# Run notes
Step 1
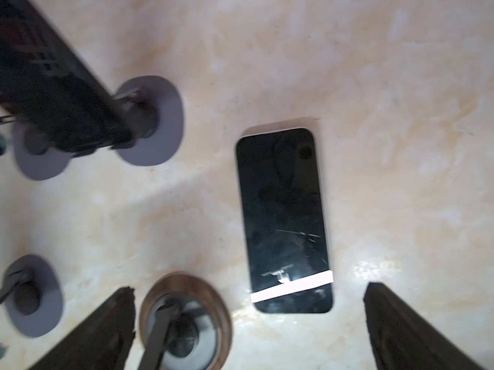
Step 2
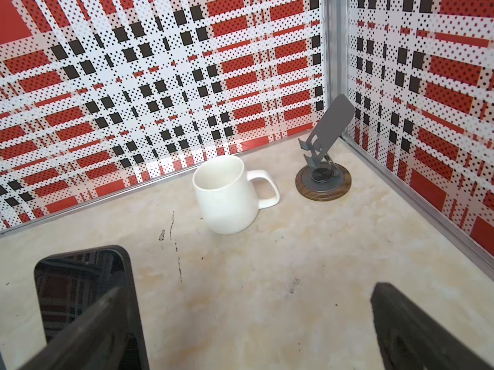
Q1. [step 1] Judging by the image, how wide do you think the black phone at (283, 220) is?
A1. 2.7 inches

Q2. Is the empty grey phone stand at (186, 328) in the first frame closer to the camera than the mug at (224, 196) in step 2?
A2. Yes

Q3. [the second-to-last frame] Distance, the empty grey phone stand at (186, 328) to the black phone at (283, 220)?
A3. 5.0 inches

